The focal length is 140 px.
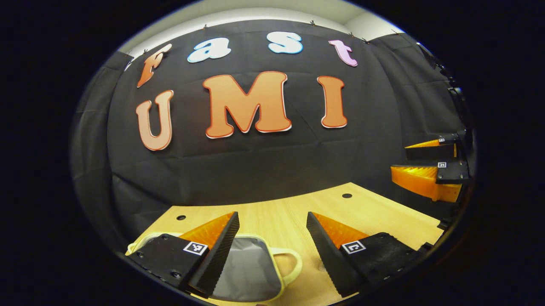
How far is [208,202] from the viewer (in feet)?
2.12

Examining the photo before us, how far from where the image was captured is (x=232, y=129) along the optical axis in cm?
54.7

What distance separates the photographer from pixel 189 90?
0.47m

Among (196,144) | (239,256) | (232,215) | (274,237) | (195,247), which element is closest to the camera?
(195,247)

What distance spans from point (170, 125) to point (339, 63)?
0.94 m

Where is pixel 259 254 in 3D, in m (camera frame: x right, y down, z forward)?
(-0.039, 0.349, 0.315)

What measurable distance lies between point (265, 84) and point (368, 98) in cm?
60.2

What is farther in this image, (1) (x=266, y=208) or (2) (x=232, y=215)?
(1) (x=266, y=208)

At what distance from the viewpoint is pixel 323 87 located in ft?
1.79

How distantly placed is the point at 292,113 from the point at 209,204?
0.68 metres

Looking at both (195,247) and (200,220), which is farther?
(200,220)

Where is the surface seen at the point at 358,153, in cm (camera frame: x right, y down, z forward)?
(49.9, -1.8, 67.2)

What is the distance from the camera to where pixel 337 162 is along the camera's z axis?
671 millimetres

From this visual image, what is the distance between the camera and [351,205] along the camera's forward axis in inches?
20.65

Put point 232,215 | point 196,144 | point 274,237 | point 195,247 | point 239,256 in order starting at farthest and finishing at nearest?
point 196,144, point 274,237, point 239,256, point 232,215, point 195,247

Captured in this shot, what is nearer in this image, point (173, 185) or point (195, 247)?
point (195, 247)

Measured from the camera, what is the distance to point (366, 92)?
0.57 m

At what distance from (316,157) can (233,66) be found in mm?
633

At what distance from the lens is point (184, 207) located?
631mm

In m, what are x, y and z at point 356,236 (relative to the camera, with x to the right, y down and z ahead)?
(0.069, 0.075, 0.076)

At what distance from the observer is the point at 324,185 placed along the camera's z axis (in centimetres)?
70.0

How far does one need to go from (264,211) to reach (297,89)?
66.4cm

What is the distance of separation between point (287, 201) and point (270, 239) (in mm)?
285
